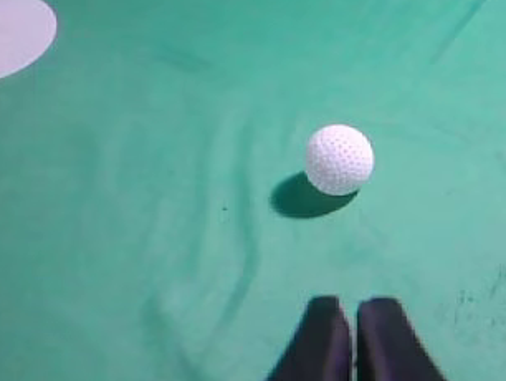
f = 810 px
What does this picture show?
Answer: A dimpled ball rests on a smooth, slightly wrinkled surface in front of a gripper.
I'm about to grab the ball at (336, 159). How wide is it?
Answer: 3.9 cm
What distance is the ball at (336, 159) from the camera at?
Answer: 44.1 cm
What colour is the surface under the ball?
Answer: The surface is green.
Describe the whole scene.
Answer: A white ball with a dimpled texture sits on a green surface with faint creases, casting a shadow to its lower left. The dark tips of a gripper reach in from the bottom edge, and part of a pale, rounded object or marking shows in the top left corner.
